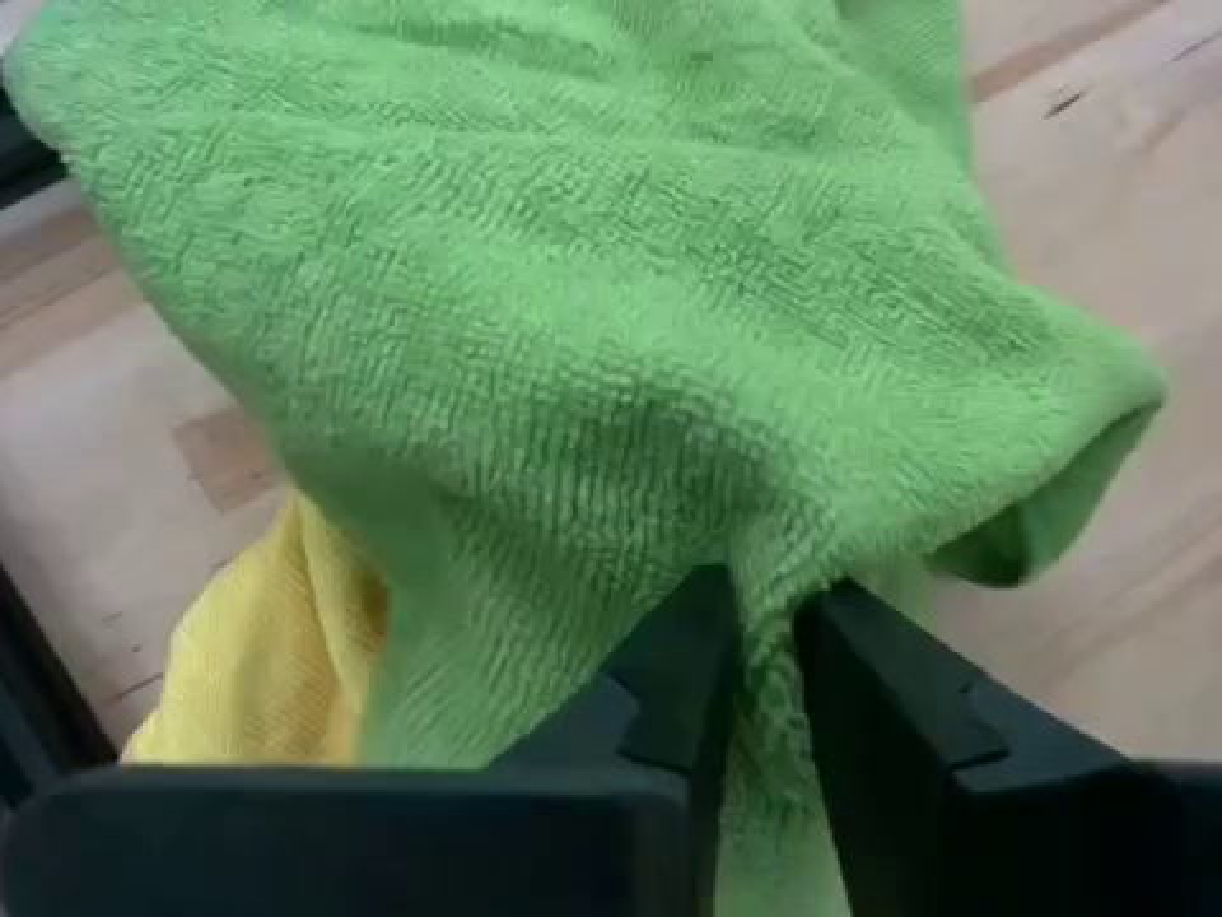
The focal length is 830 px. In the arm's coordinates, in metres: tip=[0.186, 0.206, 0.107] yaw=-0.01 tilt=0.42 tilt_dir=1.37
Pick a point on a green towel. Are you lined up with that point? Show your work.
Green towel: at (757, 546)
Going straight down, the gripper lands at: (774, 609)
Gap right in the image ≈ -0.003 m
Gap up in the image ≈ 0.009 m
Image right, in the arm's axes = (cos(yaw), sin(yaw)) = (cos(-0.01), sin(-0.01)) = (1.000, -0.010)
Image up, in the arm's axes = (-sin(yaw), cos(yaw)) = (0.010, 1.000)
Move = gap right · image right + gap up · image up = -0.003 · (1.000, -0.010) + 0.009 · (0.010, 1.000) = (-0.003, 0.009) m
Goal = tip + move = (0.186, 0.206) + (-0.003, 0.009) = (0.183, 0.215) m
Length of the move = √((-0.003)² + 0.009²) = 0.009 m
Lined up (within 0.02 m)? 0.009 < 0.02, so yes
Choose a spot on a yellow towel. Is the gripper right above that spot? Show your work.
Yellow towel: at (263, 673)
Going straight down, the gripper lands at: (774, 609)
Gap right in the image ≈ -0.101 m
Gap up in the image ≈ -0.022 m
Image right, in the arm's axes = (cos(yaw), sin(yaw)) = (cos(-0.01), sin(-0.01)) = (1.000, -0.010)
Image up, in the arm's axes = (-sin(yaw), cos(yaw)) = (0.010, 1.000)
Move = gap right · image right + gap up · image up = -0.101 · (1.000, -0.010) + (-0.022) · (0.010, 1.000) = (-0.101, -0.021) m
Goal = tip + move = (0.186, 0.206) + (-0.101, -0.021) = (0.085, 0.185) m
Length of the move = √((-0.101)² + (-0.021)²) = 0.103 m
Lined up (within 0.02 m)? 0.103 ≥ 0.02, so no
